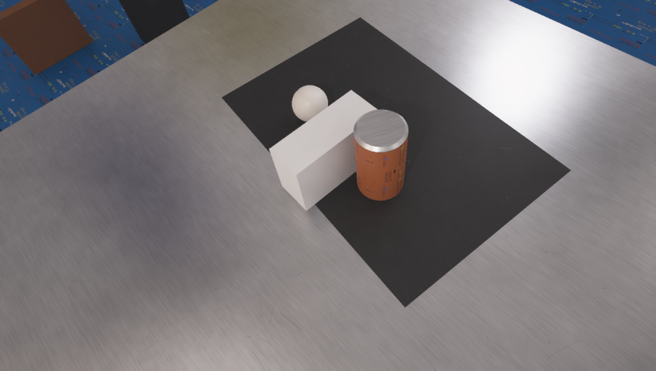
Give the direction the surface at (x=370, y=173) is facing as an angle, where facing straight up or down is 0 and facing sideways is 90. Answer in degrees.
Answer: 90
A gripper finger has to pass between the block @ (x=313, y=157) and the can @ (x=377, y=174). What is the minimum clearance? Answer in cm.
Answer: 0.5
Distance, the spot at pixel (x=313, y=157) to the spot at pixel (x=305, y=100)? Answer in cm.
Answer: 14.2
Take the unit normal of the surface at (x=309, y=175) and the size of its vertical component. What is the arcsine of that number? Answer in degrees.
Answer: 0
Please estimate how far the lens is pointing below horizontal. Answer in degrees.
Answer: 57
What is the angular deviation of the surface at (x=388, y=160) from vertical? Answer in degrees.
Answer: 0
